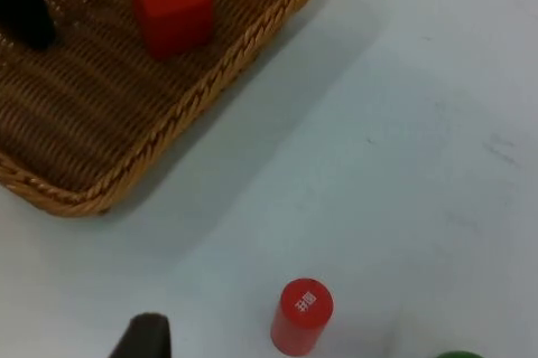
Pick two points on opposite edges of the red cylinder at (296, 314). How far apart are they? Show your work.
True size ≈ 2.6 cm
Edges: (278, 305), (323, 328)
Apparent size = sqrt((323 - 278)^2 + (328 - 305)^2) = 51 px
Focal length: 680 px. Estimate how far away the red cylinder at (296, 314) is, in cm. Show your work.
Depth = focal length * true size / apparent size = 680 * 2.6 / 51 = 34.7 cm
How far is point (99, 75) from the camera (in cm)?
50.8
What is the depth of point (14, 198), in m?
0.474
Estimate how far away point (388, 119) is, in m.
0.501
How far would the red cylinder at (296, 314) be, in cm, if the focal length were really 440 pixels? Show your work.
Depth = focal length * true size / apparent size = 440 * 2.6 / 51 = 22.4 cm
